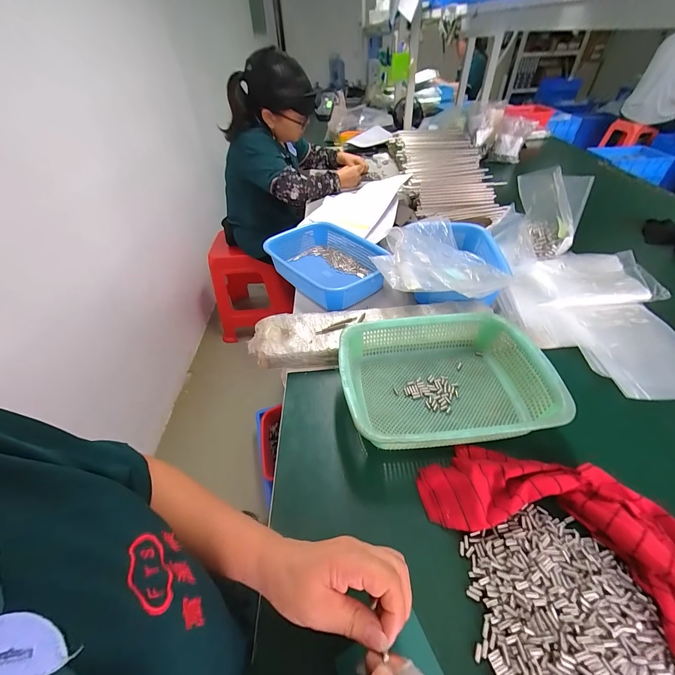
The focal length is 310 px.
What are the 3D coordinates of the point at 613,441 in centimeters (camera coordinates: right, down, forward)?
(53.0, 19.9, 59.4)

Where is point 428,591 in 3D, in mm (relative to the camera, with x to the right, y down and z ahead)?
(99, 276, 336)

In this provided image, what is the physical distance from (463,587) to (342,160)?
4.551ft

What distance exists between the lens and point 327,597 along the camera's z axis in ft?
0.81

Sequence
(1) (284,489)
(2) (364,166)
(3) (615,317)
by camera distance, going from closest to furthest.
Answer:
(1) (284,489)
(3) (615,317)
(2) (364,166)

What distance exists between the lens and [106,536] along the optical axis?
194 mm

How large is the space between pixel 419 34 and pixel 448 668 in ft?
5.95

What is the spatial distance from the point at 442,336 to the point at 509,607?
1.183ft

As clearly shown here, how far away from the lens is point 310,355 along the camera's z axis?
53.8 cm

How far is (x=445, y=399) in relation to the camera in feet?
1.63

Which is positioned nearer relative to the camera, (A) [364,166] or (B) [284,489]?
(B) [284,489]

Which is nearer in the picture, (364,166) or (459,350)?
(459,350)

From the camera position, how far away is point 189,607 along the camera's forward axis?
0.673ft

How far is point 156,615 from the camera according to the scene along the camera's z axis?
0.18 meters

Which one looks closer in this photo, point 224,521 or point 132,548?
point 132,548

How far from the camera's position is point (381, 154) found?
140.0 cm

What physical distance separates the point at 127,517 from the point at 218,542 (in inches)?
4.46

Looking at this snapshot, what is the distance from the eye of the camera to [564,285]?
0.68 meters

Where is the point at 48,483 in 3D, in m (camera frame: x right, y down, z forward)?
(-0.172, 0.087, 0.184)

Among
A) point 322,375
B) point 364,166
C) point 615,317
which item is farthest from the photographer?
point 364,166

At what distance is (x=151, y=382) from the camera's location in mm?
1567

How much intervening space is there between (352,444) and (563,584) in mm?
268

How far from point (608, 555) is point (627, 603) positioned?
45 millimetres
